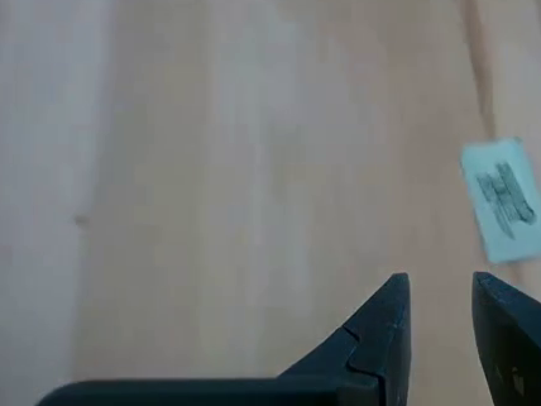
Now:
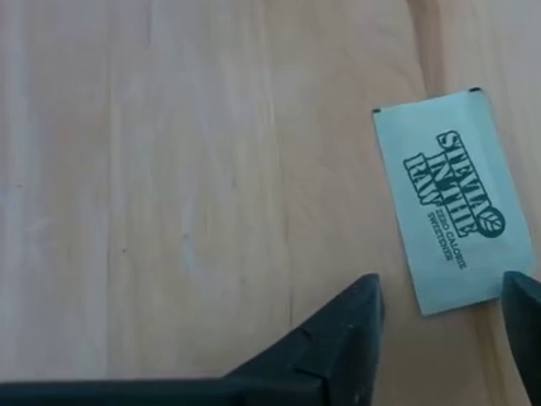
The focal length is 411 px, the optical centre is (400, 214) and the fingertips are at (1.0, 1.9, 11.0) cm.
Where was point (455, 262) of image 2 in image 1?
[508, 236]
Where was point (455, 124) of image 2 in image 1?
[506, 158]
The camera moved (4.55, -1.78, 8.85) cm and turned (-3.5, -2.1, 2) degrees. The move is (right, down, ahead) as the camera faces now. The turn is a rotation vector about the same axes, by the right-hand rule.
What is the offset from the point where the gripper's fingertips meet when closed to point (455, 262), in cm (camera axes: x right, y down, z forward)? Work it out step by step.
In image 1: (508, 236)
Lens distortion: small
Corrected for the turn = (508, 236) rotated by (3.5, 2.1, -2) degrees = (524, 207)
Parallax in x = 524 - 455 = 69 px
Pixels from centre = 524 - 400 = 124 px
Depth = (focal length * move right - pixels from centre * move ahead) / parallax = (411 * 4.55 - 124 * 8.85) / 69 = (1870.05 - 1097.4) / 69 = 772.65 / 69 = 11.2 cm
Right of the camera = (x - centre x) * depth / focal length = (455 - 400) * 11.2 / 411 = 1.5 cm
Down from the camera = (y - centre y) * depth / focal length = (262 - 214) * 11.2 / 411 = 1.3 cm
From the fingertips = (right, down, depth) - fingertips = (1.5, 1.3, 11.2) - (1.0, 1.9, 11.0) = (0.5, -0.6, 0.2) cm
Is that point where the fingertips would close? yes
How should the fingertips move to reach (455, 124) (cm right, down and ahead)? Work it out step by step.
In image 1: (506, 158)
Lens distortion: small
Corrected for the turn = (506, 158) rotated by (3.5, 2.1, -2) degrees = (521, 127)
Parallax in x = 521 - 455 = 66 px
Pixels from centre = 521 - 400 = 121 px
Depth = (focal length * move right - pixels from centre * move ahead) / parallax = (411 * 4.55 - 121 * 8.85) / 66 = (1870.05 - 1070.85) / 66 = 799.2 / 66 = 12.1 cm
Right of the camera = (x - centre x) * depth / focal length = (455 - 400) * 12.1 / 411 = 1.6 cm
Down from the camera = (y - centre y) * depth / focal length = (124 - 214) * 12.1 / 411 = -2.6 cm
From the fingertips = (right, down, depth) - fingertips = (1.6, -2.6, 12.1) - (1.0, 1.9, 11.0) = (0.6, -4.5, 1.1) cm
Is that point where the fingertips would close? no
